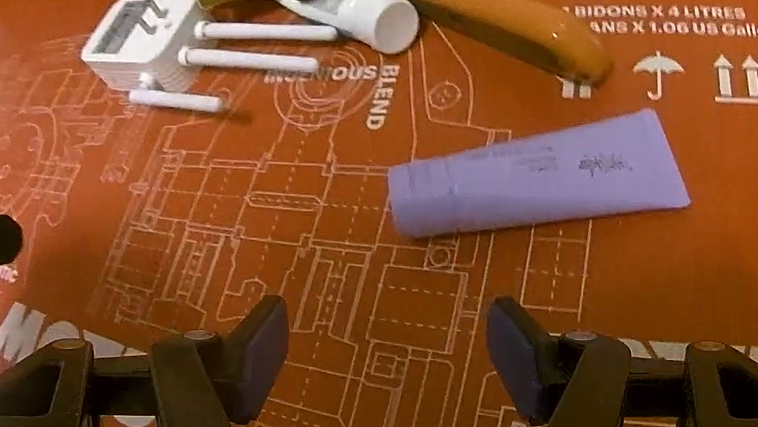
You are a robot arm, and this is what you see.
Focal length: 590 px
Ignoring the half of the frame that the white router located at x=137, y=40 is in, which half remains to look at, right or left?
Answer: right
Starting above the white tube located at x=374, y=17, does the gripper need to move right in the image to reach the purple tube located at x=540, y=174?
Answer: yes
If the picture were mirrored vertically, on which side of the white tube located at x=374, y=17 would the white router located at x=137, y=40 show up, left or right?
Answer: left
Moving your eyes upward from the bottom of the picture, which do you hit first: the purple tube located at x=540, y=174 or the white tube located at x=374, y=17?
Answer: the purple tube
